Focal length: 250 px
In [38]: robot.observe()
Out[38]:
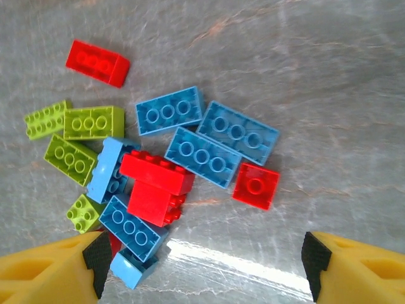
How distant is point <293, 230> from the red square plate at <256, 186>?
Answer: around 5 cm
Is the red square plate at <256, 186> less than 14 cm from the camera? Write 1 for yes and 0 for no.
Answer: 0
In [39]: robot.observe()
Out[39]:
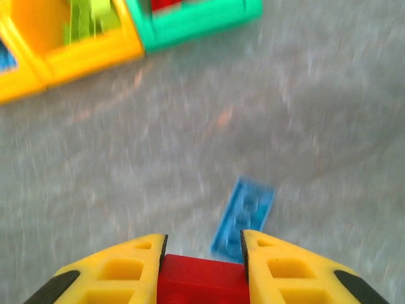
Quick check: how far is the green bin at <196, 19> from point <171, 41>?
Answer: around 3 cm
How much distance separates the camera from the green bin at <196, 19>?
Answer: around 23 cm
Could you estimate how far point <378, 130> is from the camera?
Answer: around 21 cm
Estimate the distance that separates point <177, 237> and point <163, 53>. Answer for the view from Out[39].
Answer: around 20 cm
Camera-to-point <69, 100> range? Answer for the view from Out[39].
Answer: around 29 cm
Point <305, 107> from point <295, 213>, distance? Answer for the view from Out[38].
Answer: around 9 cm
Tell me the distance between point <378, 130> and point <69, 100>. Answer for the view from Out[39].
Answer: around 32 cm
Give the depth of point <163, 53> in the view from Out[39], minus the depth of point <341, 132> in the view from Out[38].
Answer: 8 cm
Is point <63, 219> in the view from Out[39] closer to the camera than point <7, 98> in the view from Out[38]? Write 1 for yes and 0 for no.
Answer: 1
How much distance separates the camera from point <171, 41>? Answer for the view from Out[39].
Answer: around 24 cm
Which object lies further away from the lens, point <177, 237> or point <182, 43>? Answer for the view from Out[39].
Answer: point <182, 43>
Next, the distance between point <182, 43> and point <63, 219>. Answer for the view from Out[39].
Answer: around 23 cm
